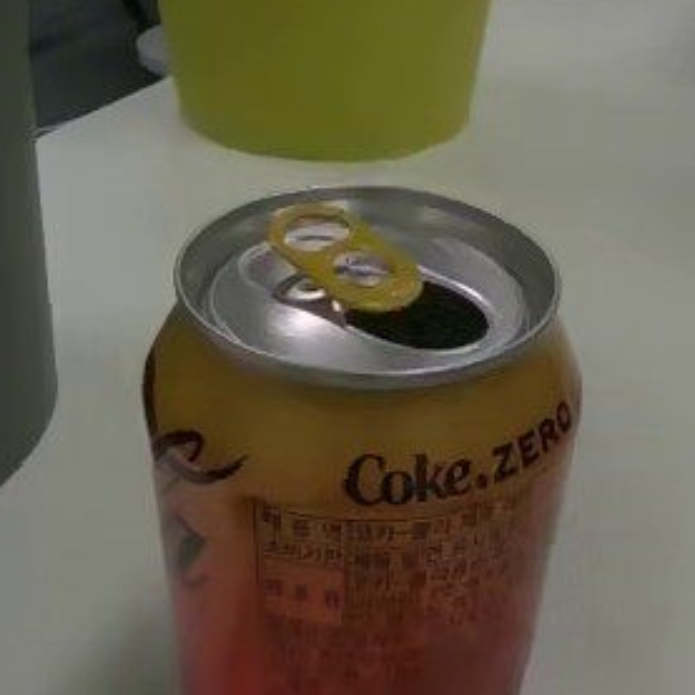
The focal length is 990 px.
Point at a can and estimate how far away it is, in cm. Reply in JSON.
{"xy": [360, 460], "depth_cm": 12.6}
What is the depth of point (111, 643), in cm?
24.5
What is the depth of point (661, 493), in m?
0.298
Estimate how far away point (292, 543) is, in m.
0.133
